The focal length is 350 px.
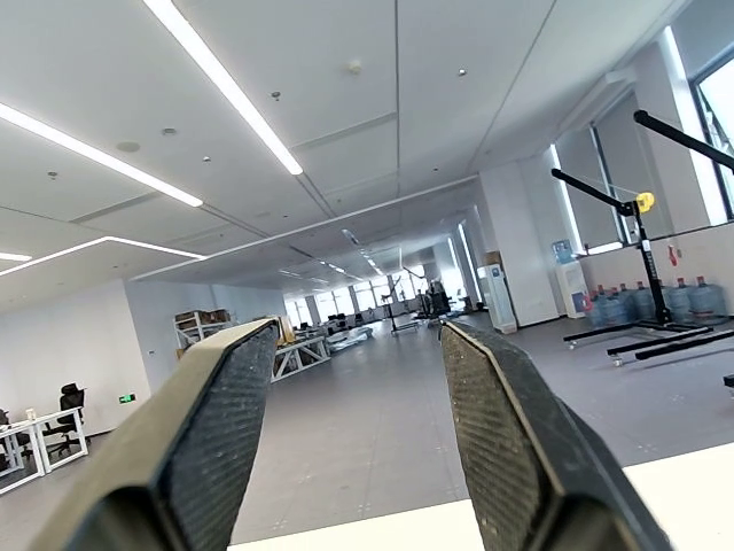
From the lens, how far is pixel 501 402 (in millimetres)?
64

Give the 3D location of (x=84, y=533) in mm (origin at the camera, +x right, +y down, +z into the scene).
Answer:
(-37, 31, 45)

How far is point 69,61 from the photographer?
1755mm

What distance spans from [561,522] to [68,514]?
0.068 meters

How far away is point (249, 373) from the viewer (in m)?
0.080

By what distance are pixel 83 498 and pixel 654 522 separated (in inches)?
3.04

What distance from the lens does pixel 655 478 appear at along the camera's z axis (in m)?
0.442

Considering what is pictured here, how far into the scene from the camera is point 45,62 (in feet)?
5.619

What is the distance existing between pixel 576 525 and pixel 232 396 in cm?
6.3

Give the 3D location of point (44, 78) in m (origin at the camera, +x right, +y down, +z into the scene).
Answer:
(-1.703, -1.171, 1.798)

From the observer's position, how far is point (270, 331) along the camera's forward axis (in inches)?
3.66

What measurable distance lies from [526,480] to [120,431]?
6.5cm

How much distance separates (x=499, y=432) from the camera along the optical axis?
0.065 metres

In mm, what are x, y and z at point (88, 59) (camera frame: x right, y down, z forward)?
(-1435, -1246, 1775)

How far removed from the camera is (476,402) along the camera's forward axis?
75 millimetres

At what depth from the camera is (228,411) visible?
0.070 m

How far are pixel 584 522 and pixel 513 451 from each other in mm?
13
